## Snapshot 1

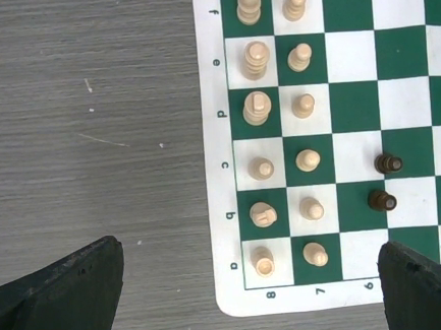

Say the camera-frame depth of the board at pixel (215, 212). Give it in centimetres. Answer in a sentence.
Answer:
I'd estimate 32 centimeters.
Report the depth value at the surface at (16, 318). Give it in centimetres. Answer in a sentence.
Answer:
Its depth is about 9 centimeters.
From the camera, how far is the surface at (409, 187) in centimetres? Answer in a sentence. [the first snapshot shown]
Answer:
The camera is 32 centimeters from the surface at (409, 187).
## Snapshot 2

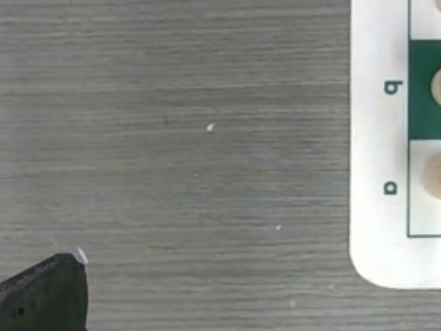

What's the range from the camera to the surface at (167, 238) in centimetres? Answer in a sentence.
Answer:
The surface at (167, 238) sits about 28 centimeters away.
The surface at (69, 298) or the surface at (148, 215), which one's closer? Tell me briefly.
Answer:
the surface at (69, 298)
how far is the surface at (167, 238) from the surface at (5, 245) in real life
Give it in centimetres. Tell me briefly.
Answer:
Roughly 6 centimeters.
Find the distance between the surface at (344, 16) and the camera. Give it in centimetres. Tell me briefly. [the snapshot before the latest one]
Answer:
About 32 centimeters.
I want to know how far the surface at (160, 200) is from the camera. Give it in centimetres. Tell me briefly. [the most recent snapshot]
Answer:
Looks like 28 centimeters.
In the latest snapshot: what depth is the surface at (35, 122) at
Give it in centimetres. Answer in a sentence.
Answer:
It's 28 centimeters away.
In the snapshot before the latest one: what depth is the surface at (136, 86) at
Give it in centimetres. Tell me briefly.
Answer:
Looks like 33 centimeters.
